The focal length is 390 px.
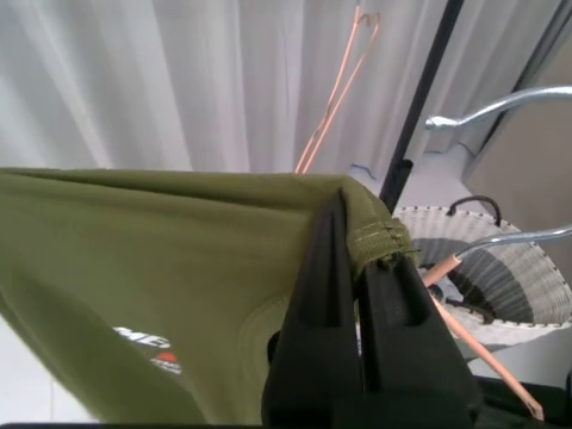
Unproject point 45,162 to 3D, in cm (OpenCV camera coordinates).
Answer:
(-71.6, -15.6, 120.5)

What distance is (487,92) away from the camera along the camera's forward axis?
1.601 m

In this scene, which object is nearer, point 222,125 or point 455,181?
point 222,125

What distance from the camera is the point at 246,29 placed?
42.84 inches

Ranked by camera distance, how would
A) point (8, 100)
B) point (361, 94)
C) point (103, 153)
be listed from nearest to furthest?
point (8, 100) < point (103, 153) < point (361, 94)

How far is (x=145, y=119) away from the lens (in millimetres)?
1252

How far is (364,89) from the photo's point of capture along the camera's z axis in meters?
1.434

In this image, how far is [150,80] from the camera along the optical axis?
1144 mm

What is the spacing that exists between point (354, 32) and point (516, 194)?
38.19 inches

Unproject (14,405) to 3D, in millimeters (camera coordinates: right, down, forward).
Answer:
(-759, 538, 1134)

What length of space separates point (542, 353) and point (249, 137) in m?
1.280

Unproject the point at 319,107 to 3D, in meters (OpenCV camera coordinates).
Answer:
(0.127, -0.389, 1.401)

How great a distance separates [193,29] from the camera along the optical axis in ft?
3.491

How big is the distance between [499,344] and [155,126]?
3.940 ft

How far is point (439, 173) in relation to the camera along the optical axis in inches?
71.06

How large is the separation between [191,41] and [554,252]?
4.952 feet

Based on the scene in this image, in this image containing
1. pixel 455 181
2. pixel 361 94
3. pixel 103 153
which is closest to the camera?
pixel 103 153

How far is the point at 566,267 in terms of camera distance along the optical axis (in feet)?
4.634

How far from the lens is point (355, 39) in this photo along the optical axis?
122.8 cm

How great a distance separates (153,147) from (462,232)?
40.91 inches

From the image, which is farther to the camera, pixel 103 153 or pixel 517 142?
pixel 517 142

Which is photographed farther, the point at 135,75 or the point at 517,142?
the point at 517,142

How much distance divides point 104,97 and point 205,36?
0.333 meters
